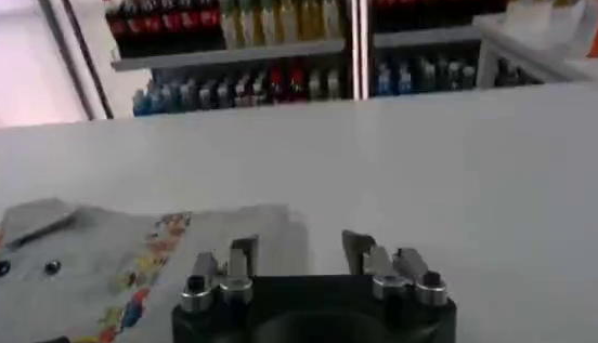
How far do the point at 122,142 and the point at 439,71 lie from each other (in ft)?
3.651

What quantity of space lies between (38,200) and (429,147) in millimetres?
472

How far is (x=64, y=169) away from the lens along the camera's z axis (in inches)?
19.19

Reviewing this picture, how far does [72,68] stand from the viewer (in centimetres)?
203.4

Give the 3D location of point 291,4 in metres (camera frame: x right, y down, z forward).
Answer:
(-0.025, -0.570, 1.220)

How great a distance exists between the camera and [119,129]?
59.0 cm

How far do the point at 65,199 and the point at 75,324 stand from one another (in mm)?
205

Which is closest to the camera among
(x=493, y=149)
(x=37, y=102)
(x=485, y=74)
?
(x=493, y=149)

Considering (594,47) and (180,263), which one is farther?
(594,47)

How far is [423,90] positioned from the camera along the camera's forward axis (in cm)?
130.8

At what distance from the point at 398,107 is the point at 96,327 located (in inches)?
18.26

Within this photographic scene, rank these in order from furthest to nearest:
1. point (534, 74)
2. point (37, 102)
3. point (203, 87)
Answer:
point (37, 102)
point (203, 87)
point (534, 74)

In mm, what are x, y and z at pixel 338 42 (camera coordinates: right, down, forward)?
(137, -448, 1245)

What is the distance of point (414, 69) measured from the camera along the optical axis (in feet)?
4.435

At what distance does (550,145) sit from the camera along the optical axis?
414 millimetres

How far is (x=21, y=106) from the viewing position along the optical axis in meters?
2.248

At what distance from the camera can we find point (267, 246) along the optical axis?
31.9cm

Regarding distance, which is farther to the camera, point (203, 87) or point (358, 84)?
point (203, 87)

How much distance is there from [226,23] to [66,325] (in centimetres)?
119.5

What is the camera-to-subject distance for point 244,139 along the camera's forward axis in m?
0.506

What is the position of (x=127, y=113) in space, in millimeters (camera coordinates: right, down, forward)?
(-1048, -356, 2160)

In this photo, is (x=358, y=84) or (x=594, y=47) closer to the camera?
(x=594, y=47)

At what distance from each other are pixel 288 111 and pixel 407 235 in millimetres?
322
